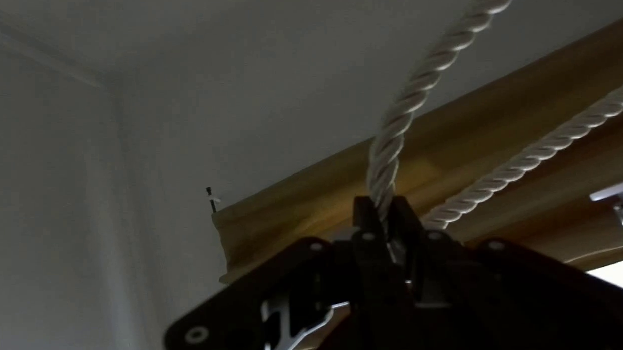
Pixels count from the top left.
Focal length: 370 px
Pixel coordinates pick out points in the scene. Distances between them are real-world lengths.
| Distance (the spot at (391, 50), the spot at (188, 82)) | 68 centimeters |
| the spot at (46, 132) camera range | 109 centimeters |
| viewer distance to the spot at (188, 82) | 125 centimeters |
| depth at the spot at (597, 244) | 67 centimeters |
| distance camera to the spot at (21, 120) | 104 centimeters |
| the spot at (255, 41) distance from lens | 120 centimeters |
| distance from camera to the spot at (391, 50) | 108 centimeters |
